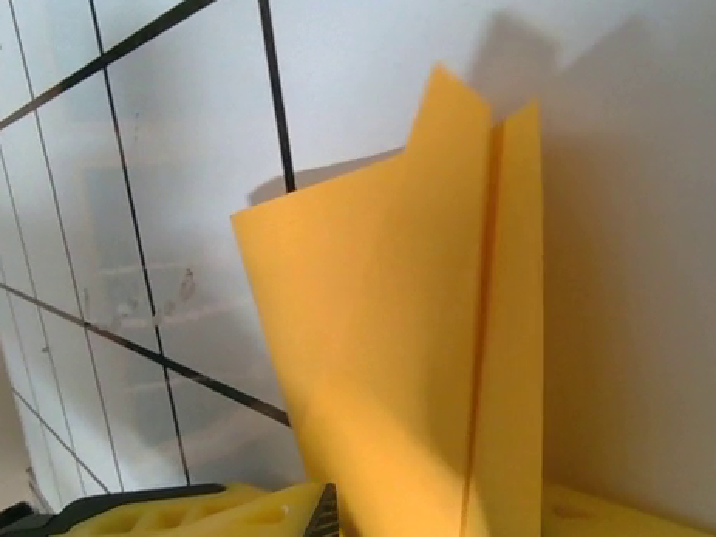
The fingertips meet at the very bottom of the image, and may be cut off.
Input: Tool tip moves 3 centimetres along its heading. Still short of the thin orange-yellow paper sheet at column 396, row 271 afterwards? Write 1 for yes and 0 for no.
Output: 0
